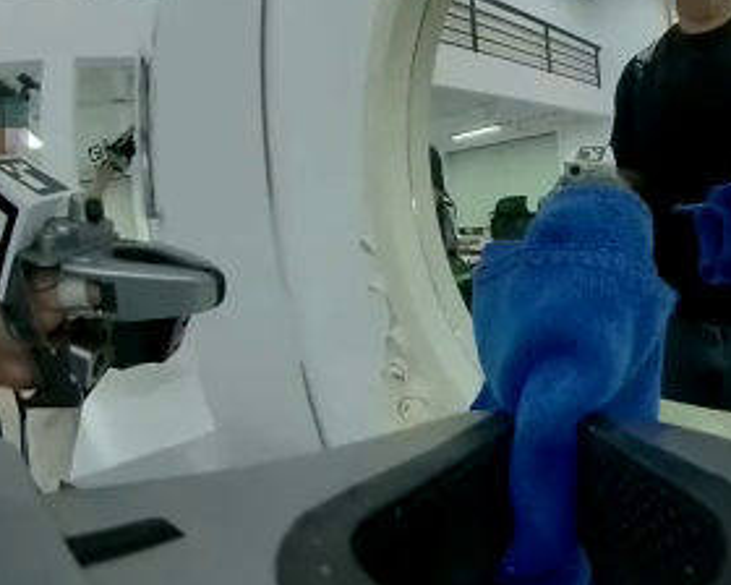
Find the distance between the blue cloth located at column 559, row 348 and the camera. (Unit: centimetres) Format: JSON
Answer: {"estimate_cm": 9.2}
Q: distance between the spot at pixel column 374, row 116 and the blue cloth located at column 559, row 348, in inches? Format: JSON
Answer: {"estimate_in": 16.3}
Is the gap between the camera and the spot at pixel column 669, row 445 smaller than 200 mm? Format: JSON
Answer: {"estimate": true}
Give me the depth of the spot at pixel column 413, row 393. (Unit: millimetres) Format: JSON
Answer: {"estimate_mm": 527}
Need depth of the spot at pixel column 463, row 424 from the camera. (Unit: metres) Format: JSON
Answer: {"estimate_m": 0.101}
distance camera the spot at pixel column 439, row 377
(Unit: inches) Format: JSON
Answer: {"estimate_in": 17.8}
